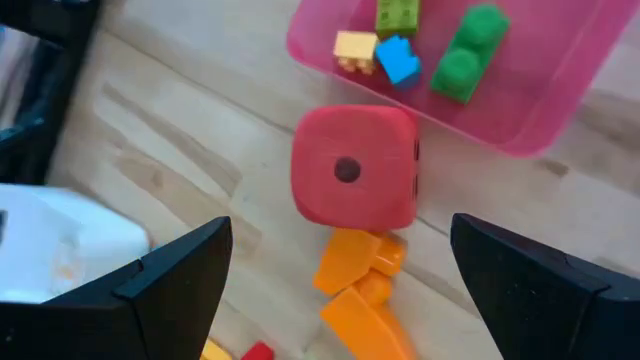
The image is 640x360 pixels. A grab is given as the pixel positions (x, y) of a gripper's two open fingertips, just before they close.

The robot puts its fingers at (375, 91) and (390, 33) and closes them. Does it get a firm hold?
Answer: Yes

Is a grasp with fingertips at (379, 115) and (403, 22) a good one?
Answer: No

